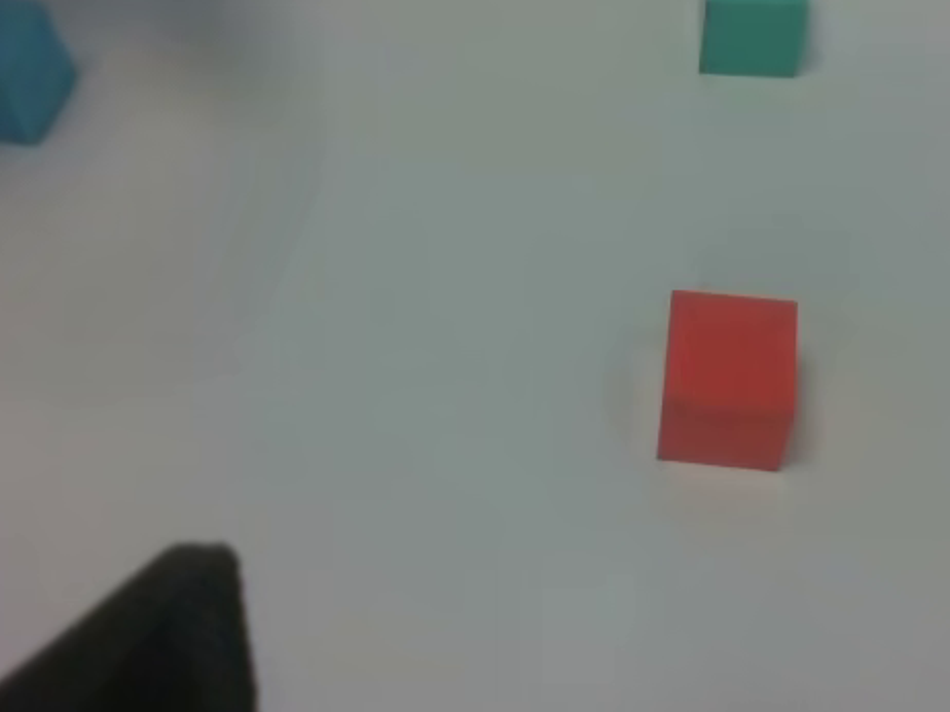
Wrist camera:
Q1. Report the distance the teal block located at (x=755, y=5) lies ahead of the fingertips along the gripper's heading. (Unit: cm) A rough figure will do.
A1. 39 centimetres

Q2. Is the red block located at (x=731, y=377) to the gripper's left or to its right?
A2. Right

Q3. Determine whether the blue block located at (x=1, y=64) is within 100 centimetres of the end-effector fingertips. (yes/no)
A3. Yes

